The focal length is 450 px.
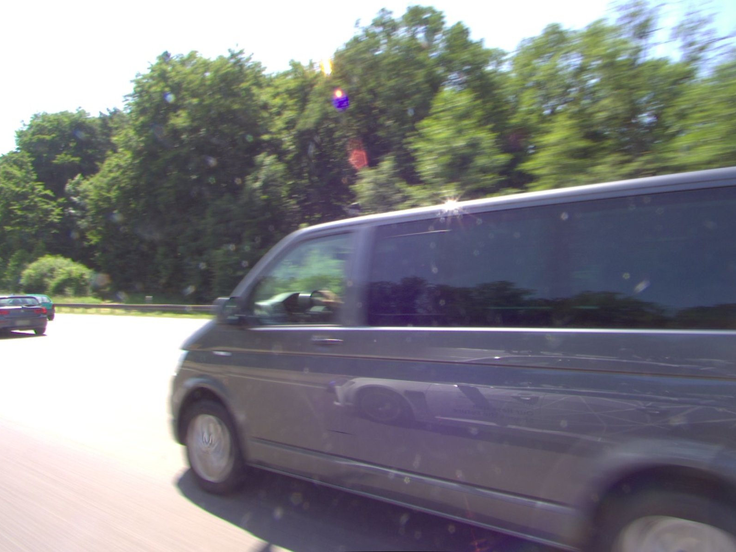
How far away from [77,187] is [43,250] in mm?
10118

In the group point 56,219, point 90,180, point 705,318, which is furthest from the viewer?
point 90,180

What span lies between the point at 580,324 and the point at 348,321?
4.09 feet

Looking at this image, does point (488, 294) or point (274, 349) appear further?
point (274, 349)

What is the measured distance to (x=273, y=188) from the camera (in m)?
41.9

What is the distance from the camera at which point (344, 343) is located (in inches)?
103

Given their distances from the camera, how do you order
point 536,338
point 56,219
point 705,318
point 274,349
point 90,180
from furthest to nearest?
point 90,180 > point 56,219 > point 274,349 > point 536,338 > point 705,318

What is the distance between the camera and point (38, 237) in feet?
223

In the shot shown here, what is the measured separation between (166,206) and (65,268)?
40.0 feet

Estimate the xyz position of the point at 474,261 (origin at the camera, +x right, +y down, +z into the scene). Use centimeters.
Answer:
(55, -7, 231)

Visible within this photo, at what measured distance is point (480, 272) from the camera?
2.22m

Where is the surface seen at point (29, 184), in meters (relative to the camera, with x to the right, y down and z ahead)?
(-42.23, -11.02, 59.52)

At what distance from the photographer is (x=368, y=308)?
8.80 ft

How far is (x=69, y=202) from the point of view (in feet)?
223

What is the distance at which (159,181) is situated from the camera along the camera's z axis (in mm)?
50112

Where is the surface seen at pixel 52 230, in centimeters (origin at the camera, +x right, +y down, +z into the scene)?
(-3974, -551, 5977)

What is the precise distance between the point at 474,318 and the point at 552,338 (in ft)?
1.22

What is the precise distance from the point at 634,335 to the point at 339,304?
4.70ft

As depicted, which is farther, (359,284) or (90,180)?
(90,180)

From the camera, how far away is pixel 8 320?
49.4ft

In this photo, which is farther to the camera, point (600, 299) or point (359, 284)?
point (359, 284)

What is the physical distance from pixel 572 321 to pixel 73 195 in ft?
240

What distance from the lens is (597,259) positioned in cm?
195
